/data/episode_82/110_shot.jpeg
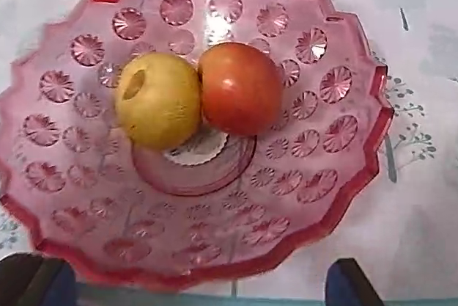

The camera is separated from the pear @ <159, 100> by 0.299 m.
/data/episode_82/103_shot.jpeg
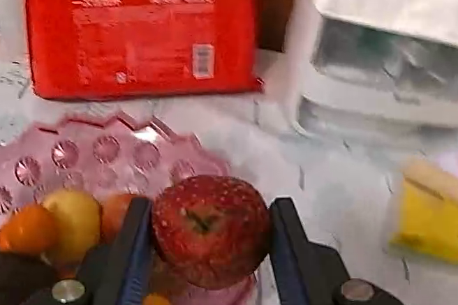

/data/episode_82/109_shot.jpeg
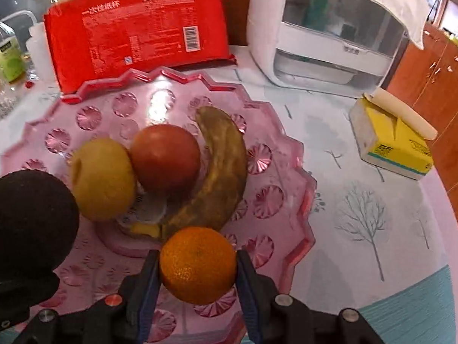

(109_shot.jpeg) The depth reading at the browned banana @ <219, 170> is 0.174 m.
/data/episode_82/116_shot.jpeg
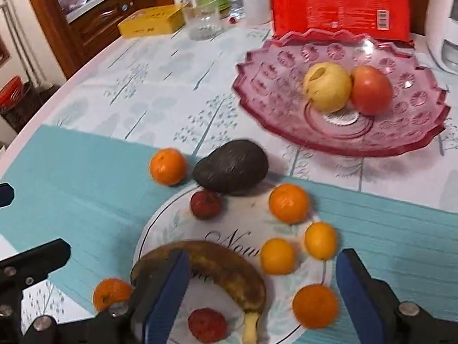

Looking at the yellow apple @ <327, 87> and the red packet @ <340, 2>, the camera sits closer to the yellow apple.
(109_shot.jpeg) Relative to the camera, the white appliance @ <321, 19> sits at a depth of 0.214 m.
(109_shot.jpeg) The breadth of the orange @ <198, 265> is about 0.035 m.
